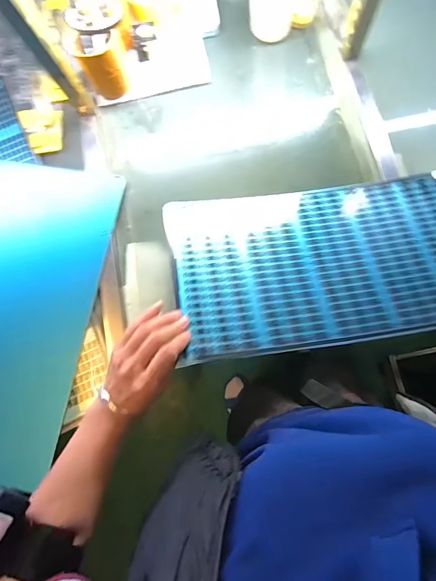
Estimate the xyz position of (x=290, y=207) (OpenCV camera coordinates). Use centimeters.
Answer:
(12.0, -13.9, 52.2)

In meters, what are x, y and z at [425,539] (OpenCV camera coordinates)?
(0.112, 0.131, 0.185)

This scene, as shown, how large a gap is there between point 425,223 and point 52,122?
0.69 metres

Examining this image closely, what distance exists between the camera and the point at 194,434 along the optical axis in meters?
1.37

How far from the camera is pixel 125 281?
57.0cm

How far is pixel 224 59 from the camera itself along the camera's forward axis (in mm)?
609

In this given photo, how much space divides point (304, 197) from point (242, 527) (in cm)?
45.9

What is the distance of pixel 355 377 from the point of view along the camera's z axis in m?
1.16

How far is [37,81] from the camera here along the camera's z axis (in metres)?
0.62

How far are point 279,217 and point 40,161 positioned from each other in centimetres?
43.6

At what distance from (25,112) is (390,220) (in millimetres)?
687

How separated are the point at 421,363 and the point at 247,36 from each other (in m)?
1.00

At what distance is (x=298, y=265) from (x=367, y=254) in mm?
112

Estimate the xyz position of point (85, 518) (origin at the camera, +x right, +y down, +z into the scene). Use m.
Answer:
(-0.126, 0.219, 0.364)

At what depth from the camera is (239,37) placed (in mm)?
605

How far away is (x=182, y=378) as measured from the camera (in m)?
1.38

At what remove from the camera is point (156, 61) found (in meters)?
0.61

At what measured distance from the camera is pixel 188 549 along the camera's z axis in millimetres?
221

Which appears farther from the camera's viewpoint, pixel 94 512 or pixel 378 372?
pixel 378 372

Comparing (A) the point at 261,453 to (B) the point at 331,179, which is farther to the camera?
(B) the point at 331,179

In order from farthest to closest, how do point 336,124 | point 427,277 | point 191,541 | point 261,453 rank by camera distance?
point 336,124, point 427,277, point 261,453, point 191,541

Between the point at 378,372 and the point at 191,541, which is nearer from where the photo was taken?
the point at 191,541

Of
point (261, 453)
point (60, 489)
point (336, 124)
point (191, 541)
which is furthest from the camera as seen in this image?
point (336, 124)
